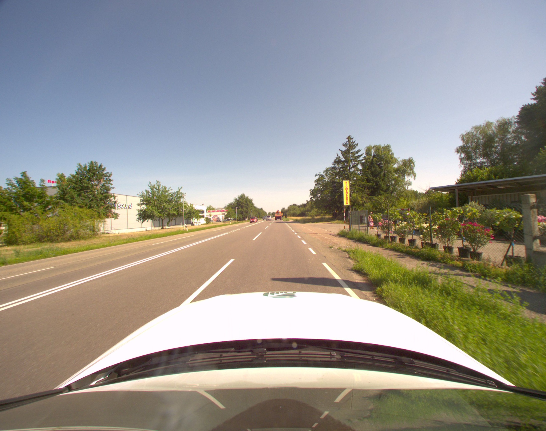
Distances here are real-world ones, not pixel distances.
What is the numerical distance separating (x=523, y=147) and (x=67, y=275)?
39498mm

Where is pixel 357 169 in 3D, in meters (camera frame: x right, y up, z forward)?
(16.49, 9.01, 41.59)

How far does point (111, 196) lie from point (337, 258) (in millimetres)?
27353

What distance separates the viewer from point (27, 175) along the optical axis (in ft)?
73.2

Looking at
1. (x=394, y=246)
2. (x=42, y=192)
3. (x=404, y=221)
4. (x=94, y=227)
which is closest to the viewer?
(x=394, y=246)

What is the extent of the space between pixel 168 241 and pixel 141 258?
741 cm

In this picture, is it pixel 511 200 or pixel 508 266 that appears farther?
pixel 511 200

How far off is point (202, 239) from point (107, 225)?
1289 cm

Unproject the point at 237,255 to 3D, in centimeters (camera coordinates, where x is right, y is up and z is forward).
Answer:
(-153, -159, 800)

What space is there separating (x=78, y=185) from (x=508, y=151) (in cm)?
5712

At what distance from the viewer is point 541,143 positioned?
69.1 feet

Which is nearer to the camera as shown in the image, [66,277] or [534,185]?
[66,277]

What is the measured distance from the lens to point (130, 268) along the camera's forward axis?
620 cm

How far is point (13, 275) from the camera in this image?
6321mm

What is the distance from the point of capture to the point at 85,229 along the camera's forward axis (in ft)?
58.3

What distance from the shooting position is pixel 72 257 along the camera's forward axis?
32.0 ft

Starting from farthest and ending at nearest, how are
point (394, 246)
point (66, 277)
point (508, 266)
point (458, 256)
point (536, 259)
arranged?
point (394, 246)
point (458, 256)
point (66, 277)
point (508, 266)
point (536, 259)

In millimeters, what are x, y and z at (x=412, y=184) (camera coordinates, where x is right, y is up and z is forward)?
(32179, 7046, 48295)

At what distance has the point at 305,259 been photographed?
701 centimetres

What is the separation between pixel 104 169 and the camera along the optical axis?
24.7 meters

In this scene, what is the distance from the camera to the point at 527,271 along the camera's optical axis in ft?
14.7

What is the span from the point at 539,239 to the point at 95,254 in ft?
52.5

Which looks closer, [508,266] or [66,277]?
[508,266]
